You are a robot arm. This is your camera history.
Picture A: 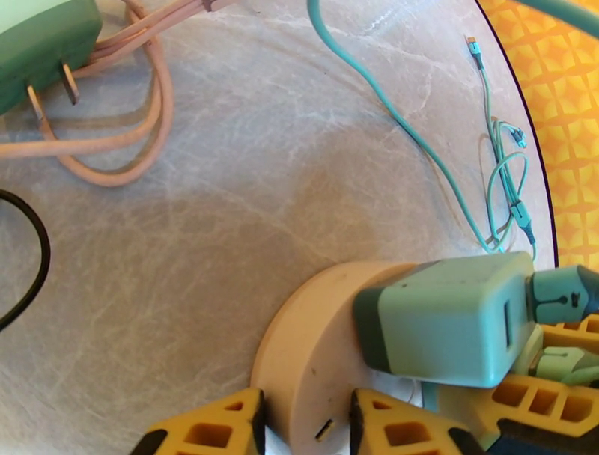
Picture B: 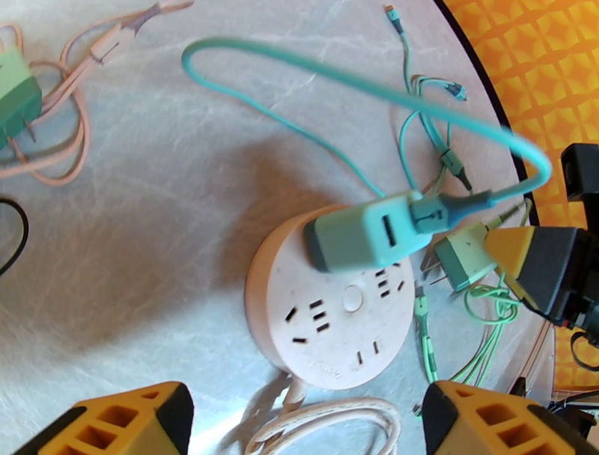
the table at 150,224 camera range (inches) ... 5.7
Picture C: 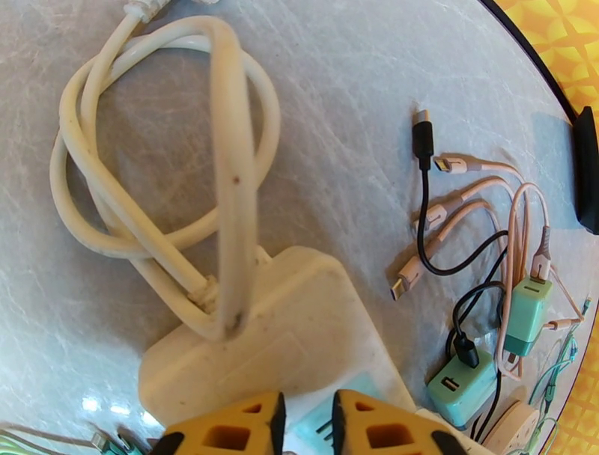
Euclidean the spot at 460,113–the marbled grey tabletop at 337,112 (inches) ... 3.4
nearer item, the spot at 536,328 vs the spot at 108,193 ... spot at 108,193
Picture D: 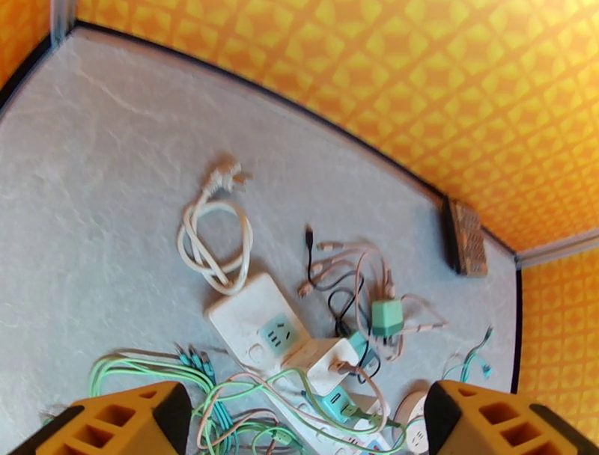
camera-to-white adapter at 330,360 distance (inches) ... 10.5
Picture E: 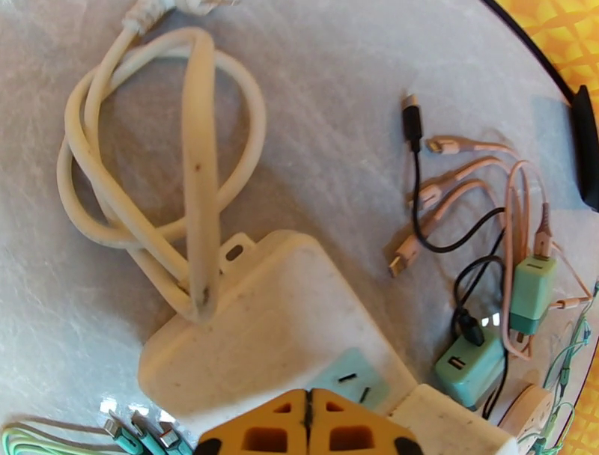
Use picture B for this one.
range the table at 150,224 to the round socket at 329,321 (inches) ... 4.0
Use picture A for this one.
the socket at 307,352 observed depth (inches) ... 3.3
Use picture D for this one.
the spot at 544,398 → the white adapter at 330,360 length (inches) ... 29.2
